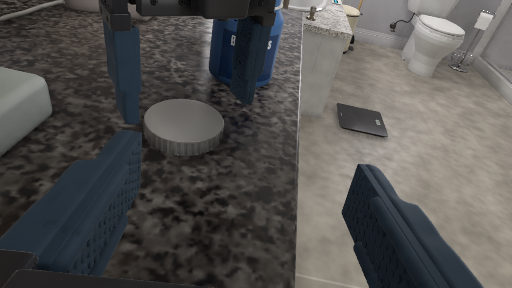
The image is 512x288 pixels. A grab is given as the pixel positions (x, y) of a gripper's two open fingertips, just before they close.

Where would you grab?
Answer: [[132, 126], [233, 132]]

